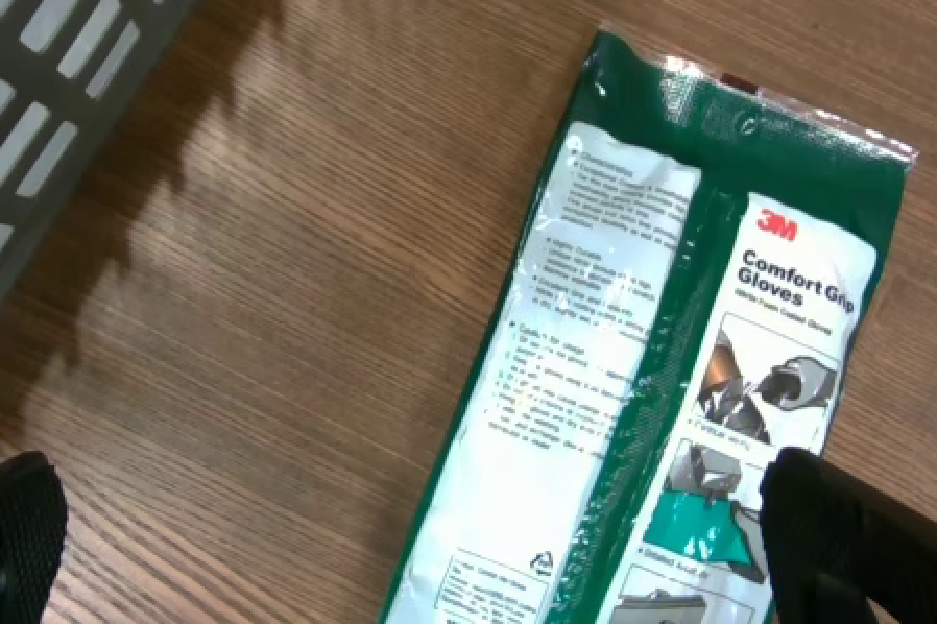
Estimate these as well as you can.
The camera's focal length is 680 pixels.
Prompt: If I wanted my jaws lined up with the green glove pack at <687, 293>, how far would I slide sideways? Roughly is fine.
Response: 4 inches to the right, more or less.

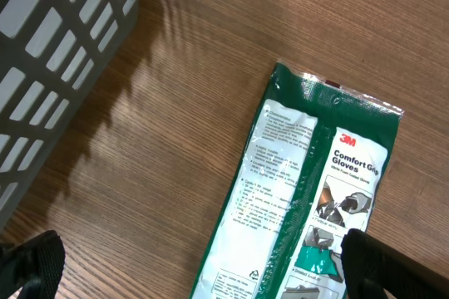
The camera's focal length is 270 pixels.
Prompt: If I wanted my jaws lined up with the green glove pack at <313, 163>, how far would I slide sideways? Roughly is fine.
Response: 4 inches to the right, more or less.

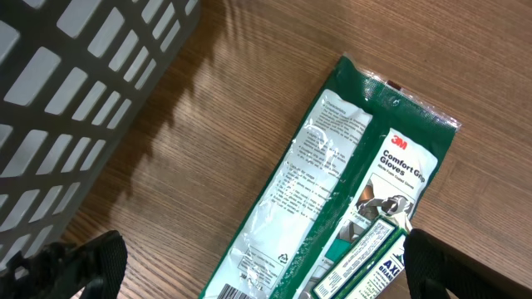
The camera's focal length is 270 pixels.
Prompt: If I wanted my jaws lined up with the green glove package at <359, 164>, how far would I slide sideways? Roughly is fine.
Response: 3 inches to the right, more or less.

